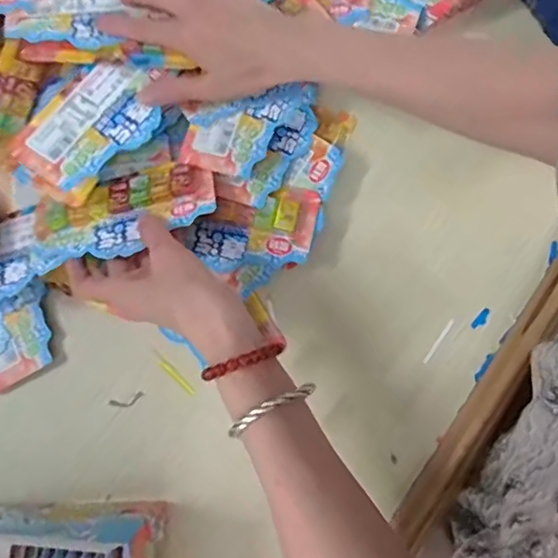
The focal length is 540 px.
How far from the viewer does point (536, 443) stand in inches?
13.35

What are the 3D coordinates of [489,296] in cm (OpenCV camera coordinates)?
(17.4, 1.4, 44.3)

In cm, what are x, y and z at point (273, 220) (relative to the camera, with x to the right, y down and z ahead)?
(-0.4, -4.7, 43.2)

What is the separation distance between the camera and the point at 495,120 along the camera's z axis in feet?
1.129

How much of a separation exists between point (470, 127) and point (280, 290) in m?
0.201

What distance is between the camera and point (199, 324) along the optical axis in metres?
0.362

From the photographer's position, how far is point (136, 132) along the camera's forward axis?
1.392 feet

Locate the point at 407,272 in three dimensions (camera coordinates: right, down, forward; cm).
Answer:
(10.9, -0.6, 45.6)

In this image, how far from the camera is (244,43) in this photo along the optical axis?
1.278ft

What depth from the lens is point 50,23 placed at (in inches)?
16.98

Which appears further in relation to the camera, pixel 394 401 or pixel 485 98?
pixel 394 401

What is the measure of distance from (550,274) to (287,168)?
23.1 cm

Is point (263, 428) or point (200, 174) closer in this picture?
point (263, 428)

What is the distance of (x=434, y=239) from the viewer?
452 mm

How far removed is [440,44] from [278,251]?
0.197m

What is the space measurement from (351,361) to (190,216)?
0.175m

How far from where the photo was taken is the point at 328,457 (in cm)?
36.7

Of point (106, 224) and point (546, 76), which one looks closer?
point (546, 76)

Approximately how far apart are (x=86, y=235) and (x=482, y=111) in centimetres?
30.5

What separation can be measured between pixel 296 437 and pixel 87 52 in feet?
1.099

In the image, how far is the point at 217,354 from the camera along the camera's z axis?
35.6 centimetres
